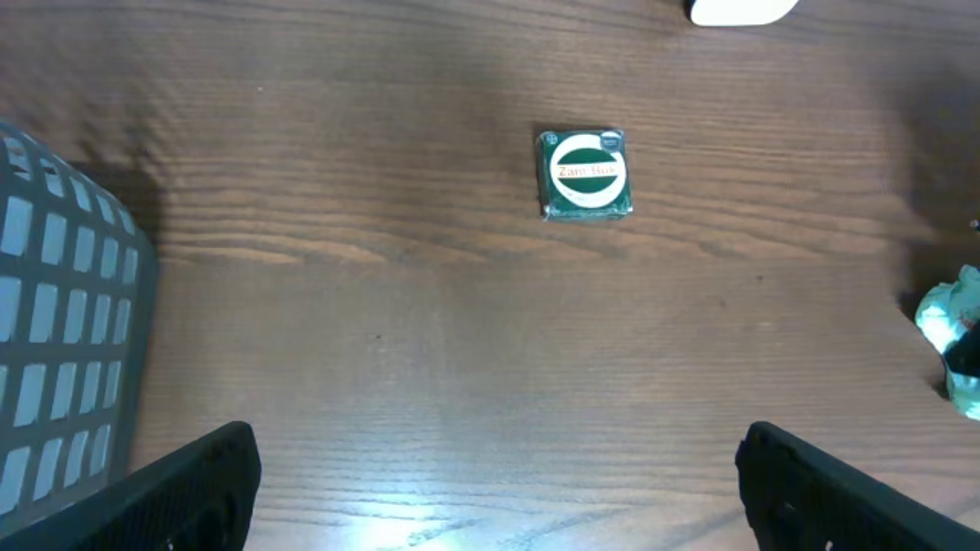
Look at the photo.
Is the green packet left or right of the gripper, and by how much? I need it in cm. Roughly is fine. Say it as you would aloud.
Right by seven centimetres.
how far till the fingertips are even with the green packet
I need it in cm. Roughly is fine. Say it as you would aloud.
Twenty-nine centimetres.
